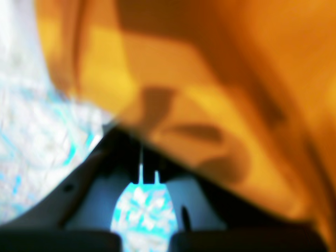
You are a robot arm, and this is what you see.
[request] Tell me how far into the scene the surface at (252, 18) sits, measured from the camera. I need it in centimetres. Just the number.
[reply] 8.4
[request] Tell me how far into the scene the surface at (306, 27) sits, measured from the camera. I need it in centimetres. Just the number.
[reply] 8.2
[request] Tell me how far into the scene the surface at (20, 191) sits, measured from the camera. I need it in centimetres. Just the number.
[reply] 24.2
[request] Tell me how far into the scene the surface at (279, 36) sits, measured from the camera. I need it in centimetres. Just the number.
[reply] 8.6
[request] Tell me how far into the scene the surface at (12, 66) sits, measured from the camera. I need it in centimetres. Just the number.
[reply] 12.9
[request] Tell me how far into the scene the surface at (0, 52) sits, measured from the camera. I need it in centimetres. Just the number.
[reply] 12.4
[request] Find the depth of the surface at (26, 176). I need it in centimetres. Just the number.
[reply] 21.5
